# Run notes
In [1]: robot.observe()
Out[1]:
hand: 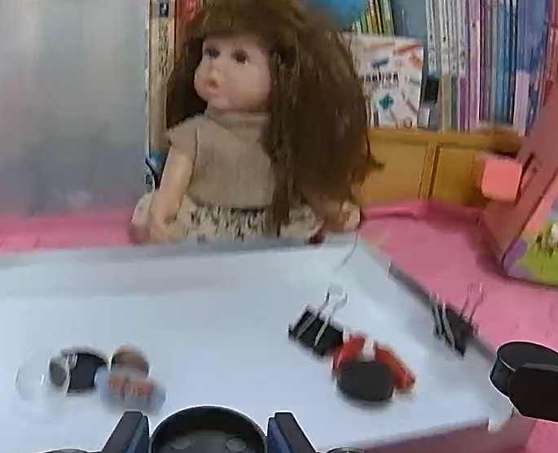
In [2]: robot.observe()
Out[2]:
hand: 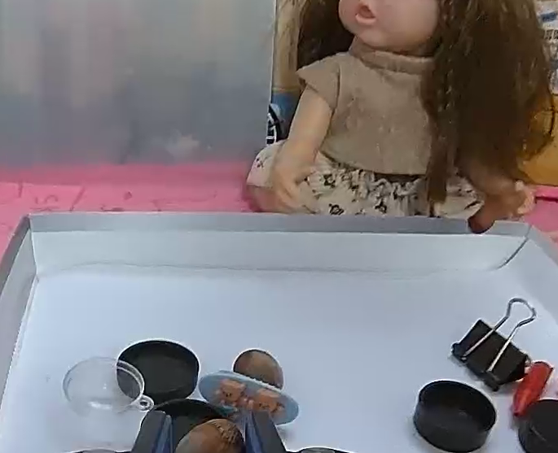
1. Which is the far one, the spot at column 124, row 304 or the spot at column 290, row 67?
The spot at column 290, row 67.
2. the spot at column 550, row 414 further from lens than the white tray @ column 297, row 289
Nope.
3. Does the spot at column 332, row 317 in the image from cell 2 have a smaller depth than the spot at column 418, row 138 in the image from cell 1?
Yep.
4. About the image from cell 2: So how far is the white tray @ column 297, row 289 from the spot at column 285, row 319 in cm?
3.0 cm.
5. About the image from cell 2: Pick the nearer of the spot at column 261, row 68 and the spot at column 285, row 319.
The spot at column 285, row 319.
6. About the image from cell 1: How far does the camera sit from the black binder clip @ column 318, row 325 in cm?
39.0 cm.
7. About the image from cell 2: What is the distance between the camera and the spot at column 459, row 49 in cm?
35.9 cm.
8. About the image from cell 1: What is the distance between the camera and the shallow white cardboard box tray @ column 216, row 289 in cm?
44.3 cm.
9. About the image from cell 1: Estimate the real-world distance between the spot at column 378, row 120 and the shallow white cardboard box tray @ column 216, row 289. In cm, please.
30.3 cm.
